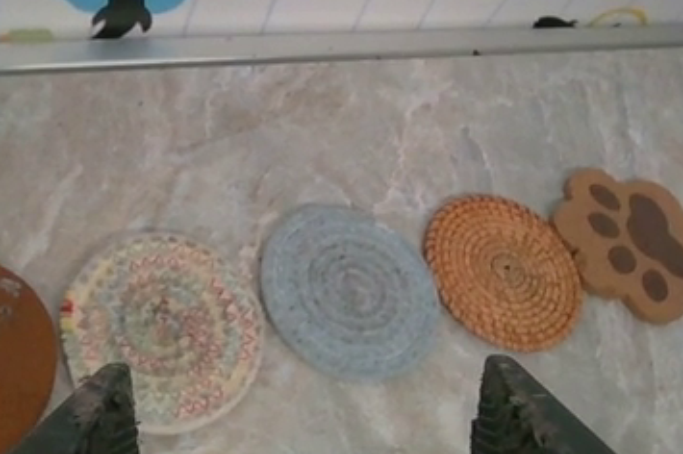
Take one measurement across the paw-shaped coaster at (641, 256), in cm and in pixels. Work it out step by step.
Actual size ≈ 11.6 cm
Edges: (583, 169), (678, 316)
Size in pixels = √((678 - 583)² + (316 - 169)²) = 175 px
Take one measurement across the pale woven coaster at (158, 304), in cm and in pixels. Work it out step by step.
Actual size ≈ 10.4 cm
Edges: (81, 271), (245, 389)
Size in pixels = √((245 - 81)² + (389 - 271)²) = 202 px
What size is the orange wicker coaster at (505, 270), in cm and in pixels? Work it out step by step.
Actual size ≈ 10.3 cm
Edges: (477, 197), (533, 349)
Size in pixels = √((533 - 477)² + (349 - 197)²) = 162 px
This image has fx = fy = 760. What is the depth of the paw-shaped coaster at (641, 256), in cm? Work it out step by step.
Distance from the camera = focal length × actual size / size in pixels = 760 × 11.6 / 175 = 50.4 cm
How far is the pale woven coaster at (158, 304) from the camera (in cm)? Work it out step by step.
Distance from the camera = focal length × actual size / size in pixels = 760 × 10.4 / 202 = 39.1 cm
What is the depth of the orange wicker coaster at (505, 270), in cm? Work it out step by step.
Distance from the camera = focal length × actual size / size in pixels = 760 × 10.3 / 162 = 48.3 cm
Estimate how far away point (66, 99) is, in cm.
46.4
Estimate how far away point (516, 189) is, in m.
0.524
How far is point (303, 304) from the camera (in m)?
0.418
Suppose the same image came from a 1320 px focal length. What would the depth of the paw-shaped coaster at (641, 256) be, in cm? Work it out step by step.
Distance from the camera = focal length × actual size / size in pixels = 1320 × 11.6 / 175 = 87.5 cm
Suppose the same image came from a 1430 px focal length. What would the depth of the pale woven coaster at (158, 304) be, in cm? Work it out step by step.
Distance from the camera = focal length × actual size / size in pixels = 1430 × 10.4 / 202 = 73.6 cm
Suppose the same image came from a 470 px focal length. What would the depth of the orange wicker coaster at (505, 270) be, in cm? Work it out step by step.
Distance from the camera = focal length × actual size / size in pixels = 470 × 10.3 / 162 = 29.9 cm
